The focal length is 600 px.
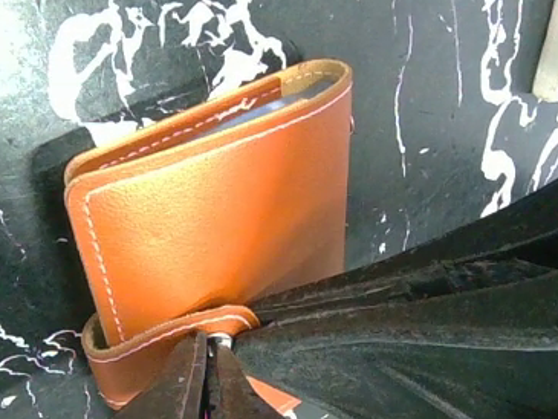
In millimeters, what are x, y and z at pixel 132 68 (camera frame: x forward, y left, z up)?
(124, 30, 29)

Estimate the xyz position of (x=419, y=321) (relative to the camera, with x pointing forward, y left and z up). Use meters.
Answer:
(0.121, -0.028, -0.022)

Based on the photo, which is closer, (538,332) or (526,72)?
(538,332)

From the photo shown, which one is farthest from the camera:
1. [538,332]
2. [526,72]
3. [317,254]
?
[526,72]

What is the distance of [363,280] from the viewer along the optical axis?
0.139 meters

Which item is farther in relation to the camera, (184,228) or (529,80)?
(529,80)

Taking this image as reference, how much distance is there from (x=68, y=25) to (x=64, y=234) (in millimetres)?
44

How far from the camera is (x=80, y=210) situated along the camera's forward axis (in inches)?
4.50

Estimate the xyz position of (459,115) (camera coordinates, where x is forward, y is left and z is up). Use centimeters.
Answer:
(21.5, -6.0, 3.1)

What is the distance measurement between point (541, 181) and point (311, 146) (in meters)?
0.180

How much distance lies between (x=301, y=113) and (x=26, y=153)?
5.9 cm

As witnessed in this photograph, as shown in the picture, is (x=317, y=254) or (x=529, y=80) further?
(x=529, y=80)

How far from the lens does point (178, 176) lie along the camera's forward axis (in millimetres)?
122

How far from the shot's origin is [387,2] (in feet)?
0.547

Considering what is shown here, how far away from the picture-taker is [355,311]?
0.436 feet

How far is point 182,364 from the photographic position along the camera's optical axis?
11.7 centimetres

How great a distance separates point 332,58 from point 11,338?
106mm

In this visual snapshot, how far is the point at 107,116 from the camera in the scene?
0.408 ft

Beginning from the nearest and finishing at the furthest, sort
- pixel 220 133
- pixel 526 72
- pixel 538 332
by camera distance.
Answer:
1. pixel 538 332
2. pixel 220 133
3. pixel 526 72

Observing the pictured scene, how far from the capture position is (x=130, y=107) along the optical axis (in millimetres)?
127

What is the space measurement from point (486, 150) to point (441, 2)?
74mm

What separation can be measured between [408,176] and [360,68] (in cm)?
5.3

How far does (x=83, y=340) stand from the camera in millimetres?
135
